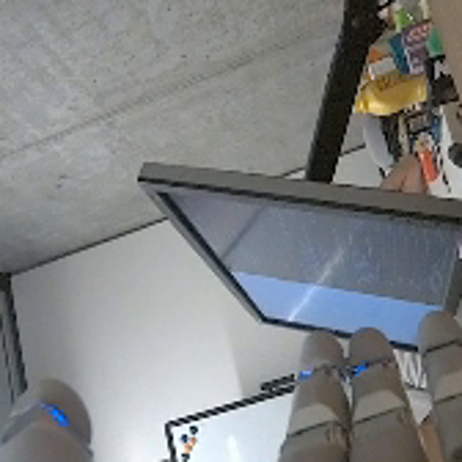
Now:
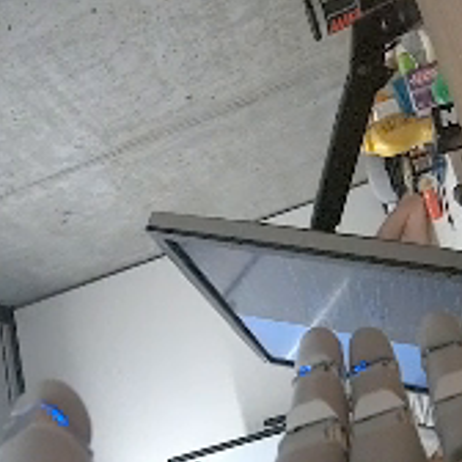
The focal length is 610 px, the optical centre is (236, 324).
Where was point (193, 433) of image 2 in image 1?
[189, 396]
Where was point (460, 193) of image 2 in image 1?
[455, 153]
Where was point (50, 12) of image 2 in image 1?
out of view
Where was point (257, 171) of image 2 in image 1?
[253, 135]
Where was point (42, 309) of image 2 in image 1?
[38, 276]
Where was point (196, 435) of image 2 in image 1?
[192, 399]
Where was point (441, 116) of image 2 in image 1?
[434, 69]
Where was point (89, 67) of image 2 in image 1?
[81, 25]
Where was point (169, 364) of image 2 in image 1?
[165, 330]
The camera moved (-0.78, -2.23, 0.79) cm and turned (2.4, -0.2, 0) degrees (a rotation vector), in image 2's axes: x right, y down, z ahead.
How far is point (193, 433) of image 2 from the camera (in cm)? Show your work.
Match in image 1: (189, 396)
Lens distortion: small, but non-square pixels can throw off triangulation
Depth: about 233.3 cm
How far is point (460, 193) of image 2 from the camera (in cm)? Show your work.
Match in image 1: (455, 153)
Lens distortion: small, but non-square pixels can throw off triangulation
Depth: about 121.5 cm
